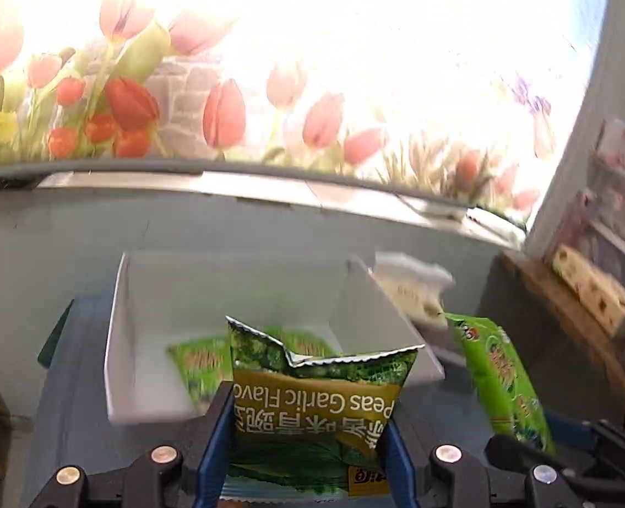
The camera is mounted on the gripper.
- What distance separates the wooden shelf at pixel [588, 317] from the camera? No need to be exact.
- Somewhere near 56 cm.
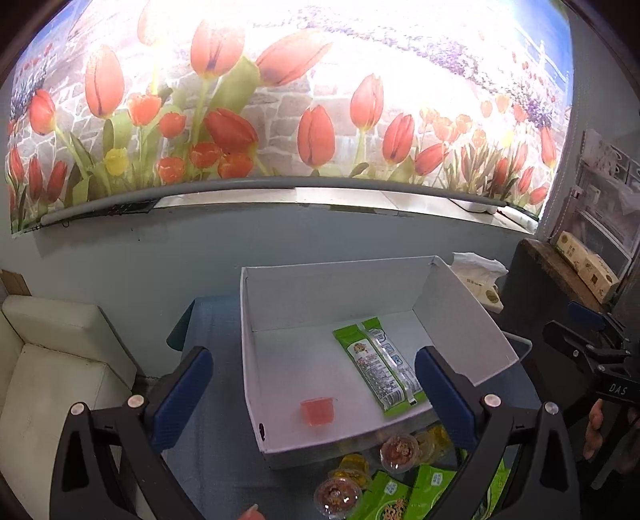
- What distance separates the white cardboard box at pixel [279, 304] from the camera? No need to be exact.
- Somewhere near 33 cm.
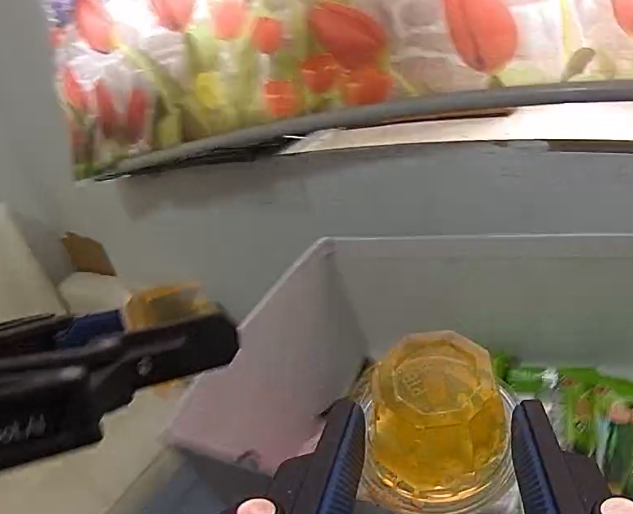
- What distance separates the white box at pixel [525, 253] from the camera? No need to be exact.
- Somewhere near 32 cm.
